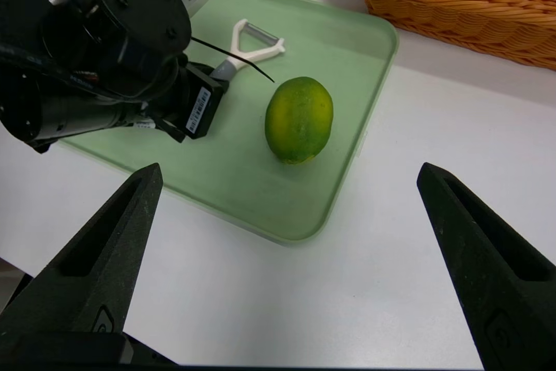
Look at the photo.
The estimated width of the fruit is 6.2 cm.
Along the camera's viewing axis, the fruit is 29.3 cm out.
